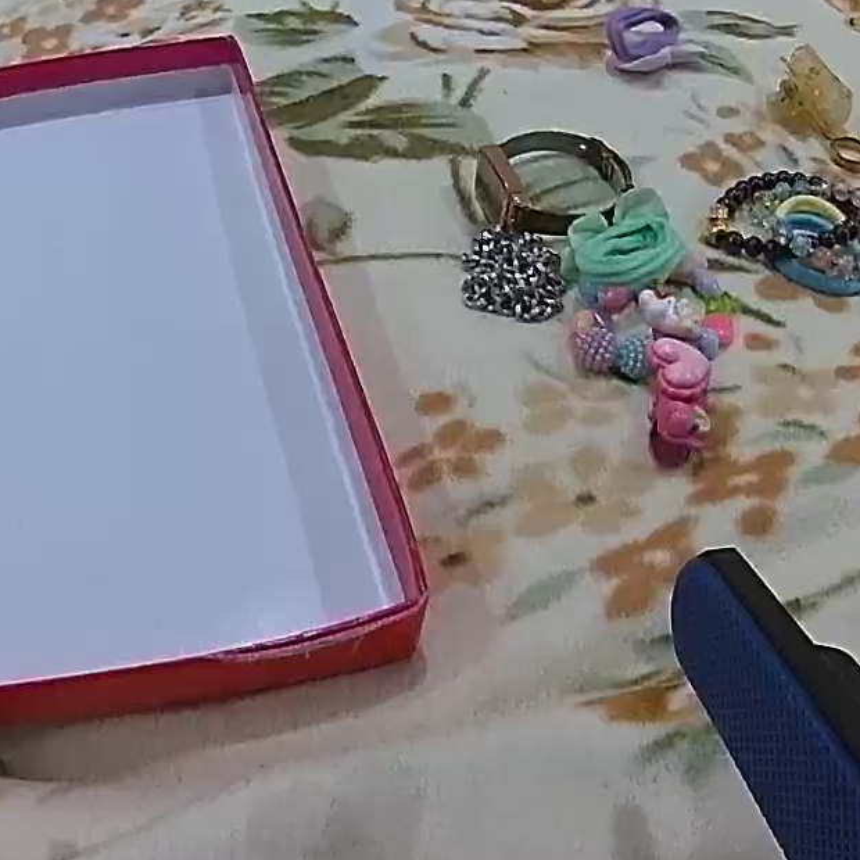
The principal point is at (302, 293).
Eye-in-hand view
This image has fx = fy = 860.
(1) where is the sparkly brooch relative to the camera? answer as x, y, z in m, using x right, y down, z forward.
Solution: (0.064, -0.014, 0.290)
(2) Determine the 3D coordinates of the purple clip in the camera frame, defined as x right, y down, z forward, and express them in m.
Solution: (0.151, -0.131, 0.371)
